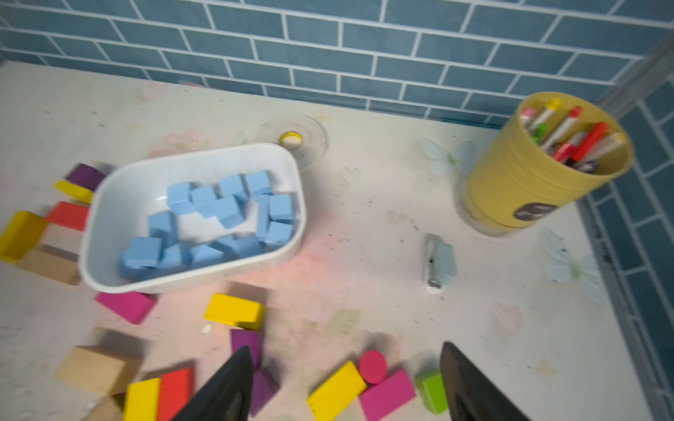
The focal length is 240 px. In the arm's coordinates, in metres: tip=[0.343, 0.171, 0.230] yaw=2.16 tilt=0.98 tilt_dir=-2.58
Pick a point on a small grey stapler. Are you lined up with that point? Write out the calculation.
Small grey stapler: at (440, 262)
Where the gripper would land if lowered straight down: (332, 359)
Offset right in the image ≈ 0.134 m
Offset up in the image ≈ 0.102 m
Image right, in the arm's axes = (cos(yaw), sin(yaw)) = (cos(2.16), sin(2.16)) = (-0.556, 0.831)
Image up, in the arm's axes = (-sin(yaw), cos(yaw)) = (-0.831, -0.556)
Move = offset right × image right + offset up × image up = 0.134 × (-0.556, 0.831) + 0.102 × (-0.831, -0.556) = (-0.159, 0.055) m
Goal = tip + move = (0.343, 0.171) + (-0.159, 0.055) = (0.184, 0.226) m
Distance to move = √((-0.159)² + 0.055²) = 0.168 m
Lined up (within 0.02 m)? 0.168 ≥ 0.02, so no
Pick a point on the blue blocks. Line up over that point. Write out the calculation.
Blue blocks: at (219, 215)
Where the gripper would land if lowered straight down: (332, 359)
Offset right in the image ≈ -0.163 m
Offset up in the image ≈ 0.163 m
Image right, in the arm's axes = (cos(yaw), sin(yaw)) = (cos(2.16), sin(2.16)) = (-0.556, 0.831)
Image up, in the arm's axes = (-sin(yaw), cos(yaw)) = (-0.831, -0.556)
Move = offset right × image right + offset up × image up = -0.163 × (-0.556, 0.831) + 0.163 × (-0.831, -0.556) = (-0.045, -0.226) m
Goal = tip + move = (0.343, 0.171) + (-0.045, -0.226) = (0.298, -0.055) m
Distance to move = √((-0.045)² + (-0.226)²) = 0.230 m
Lined up to begin with (within 0.02 m)? 0.230 ≥ 0.02, so no
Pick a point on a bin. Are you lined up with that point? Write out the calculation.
Bin: at (182, 281)
Where the gripper would land if lowered straight down: (332, 359)
Offset right in the image ≈ -0.175 m
Offset up in the image ≈ 0.071 m
Image right, in the arm's axes = (cos(yaw), sin(yaw)) = (cos(2.16), sin(2.16)) = (-0.556, 0.831)
Image up, in the arm's axes = (-sin(yaw), cos(yaw)) = (-0.831, -0.556)
Move = offset right × image right + offset up × image up = -0.175 × (-0.556, 0.831) + 0.071 × (-0.831, -0.556) = (0.038, -0.185) m
Goal = tip + move = (0.343, 0.171) + (0.038, -0.185) = (0.381, -0.014) m
Distance to move = √(0.038² + (-0.185)²) = 0.189 m
Lined up (within 0.02 m)? 0.189 ≥ 0.02, so no
